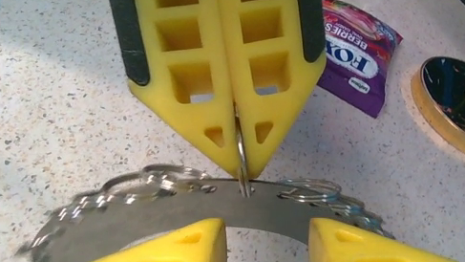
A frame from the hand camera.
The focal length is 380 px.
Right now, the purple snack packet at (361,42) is 36.5 cm from the gripper tips.
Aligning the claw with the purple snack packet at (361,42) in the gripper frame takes 11.0 cm right and 5.9 cm down.
